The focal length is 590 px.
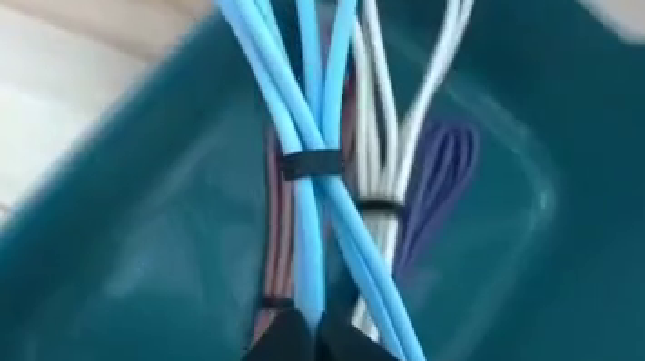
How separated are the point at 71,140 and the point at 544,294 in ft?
0.505

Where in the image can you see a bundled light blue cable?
(298, 106)

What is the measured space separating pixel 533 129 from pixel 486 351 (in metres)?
0.075

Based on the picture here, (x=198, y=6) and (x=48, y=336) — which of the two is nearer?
(x=48, y=336)

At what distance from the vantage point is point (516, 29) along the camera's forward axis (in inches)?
7.48

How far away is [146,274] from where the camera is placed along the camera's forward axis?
169 millimetres

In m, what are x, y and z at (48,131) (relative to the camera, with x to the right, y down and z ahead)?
(-0.083, -0.015, 0.174)

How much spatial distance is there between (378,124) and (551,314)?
7.9 centimetres

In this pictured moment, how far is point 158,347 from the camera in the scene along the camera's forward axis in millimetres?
165

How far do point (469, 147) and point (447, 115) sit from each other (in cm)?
1.3

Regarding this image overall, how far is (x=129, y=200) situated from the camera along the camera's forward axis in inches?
6.70

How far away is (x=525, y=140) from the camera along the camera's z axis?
0.694ft

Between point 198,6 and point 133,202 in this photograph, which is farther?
point 198,6

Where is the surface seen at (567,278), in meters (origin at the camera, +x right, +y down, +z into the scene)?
(0.075, 0.031, 0.191)

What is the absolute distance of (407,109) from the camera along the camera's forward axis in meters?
0.199

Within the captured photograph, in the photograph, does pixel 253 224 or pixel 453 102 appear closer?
pixel 253 224

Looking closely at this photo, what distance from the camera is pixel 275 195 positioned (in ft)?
0.601

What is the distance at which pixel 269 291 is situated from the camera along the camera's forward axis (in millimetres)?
176
